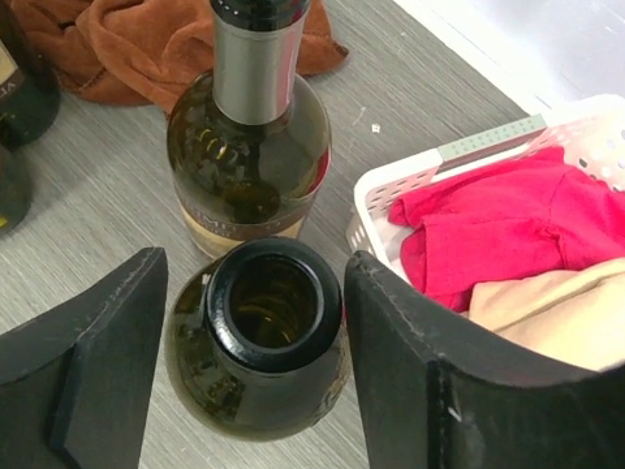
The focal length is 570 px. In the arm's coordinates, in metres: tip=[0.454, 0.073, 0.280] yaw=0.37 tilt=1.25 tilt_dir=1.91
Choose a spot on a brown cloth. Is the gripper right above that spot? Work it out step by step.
Brown cloth: pixel (117, 30)
Going straight down, the gripper lands at: (251, 261)
Offset right in the picture ~ -0.083 m
Offset up in the picture ~ 0.228 m
Picture right, in the arm's axes = (cos(yaw), sin(yaw)) = (cos(0.37), sin(0.37)) = (0.932, 0.362)
Picture up, in the arm's axes = (-sin(yaw), cos(yaw)) = (-0.362, 0.932)
Move = offset right * picture right + offset up * picture up = -0.083 * (0.932, 0.362) + 0.228 * (-0.362, 0.932) = (-0.160, 0.182) m
Goal = tip + move = (0.454, 0.073) + (-0.160, 0.182) = (0.294, 0.255) m
Length of the move = sqrt((-0.160)**2 + 0.182**2) = 0.242 m
Lined up (within 0.02 m)? 0.242 >= 0.02, so no
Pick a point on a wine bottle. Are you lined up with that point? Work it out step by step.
Wine bottle: pixel (248, 130)
Going straight down, the gripper lands at: (251, 261)
Offset right in the picture ~ 0.002 m
Offset up in the picture ~ 0.061 m
Picture right, in the arm's axes = (cos(yaw), sin(yaw)) = (cos(0.37), sin(0.37)) = (0.932, 0.362)
Picture up, in the arm's axes = (-sin(yaw), cos(yaw)) = (-0.362, 0.932)
Move = offset right * picture right + offset up * picture up = 0.002 * (0.932, 0.362) + 0.061 * (-0.362, 0.932) = (-0.020, 0.058) m
Goal = tip + move = (0.454, 0.073) + (-0.020, 0.058) = (0.434, 0.131) m
Length of the move = sqrt((-0.020)**2 + 0.058**2) = 0.061 m
Lined up (within 0.02 m)? 0.061 >= 0.02, so no
